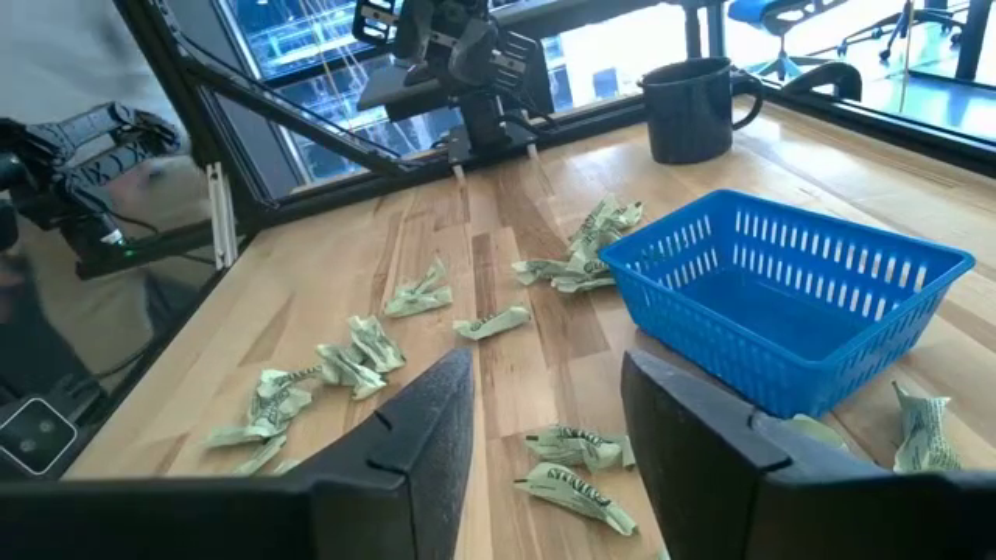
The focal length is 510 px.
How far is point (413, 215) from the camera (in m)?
0.603
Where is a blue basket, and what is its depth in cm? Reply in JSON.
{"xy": [789, 294], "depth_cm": 32.5}
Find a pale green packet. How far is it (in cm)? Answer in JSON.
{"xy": [551, 483], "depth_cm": 25.2}
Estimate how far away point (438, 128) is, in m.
0.740
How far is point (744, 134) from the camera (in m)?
0.567
